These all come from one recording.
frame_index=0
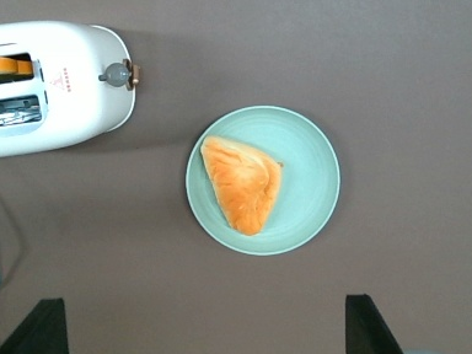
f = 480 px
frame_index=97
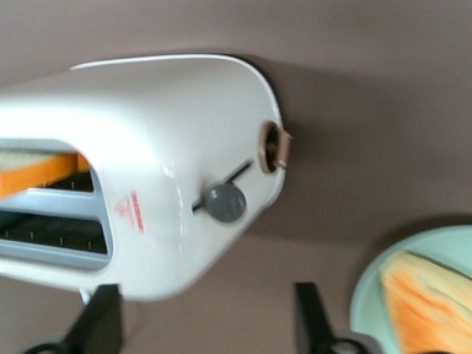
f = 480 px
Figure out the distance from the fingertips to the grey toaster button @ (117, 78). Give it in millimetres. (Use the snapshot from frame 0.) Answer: About 364 mm.
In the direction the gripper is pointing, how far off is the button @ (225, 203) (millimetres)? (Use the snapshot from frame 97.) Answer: About 108 mm.
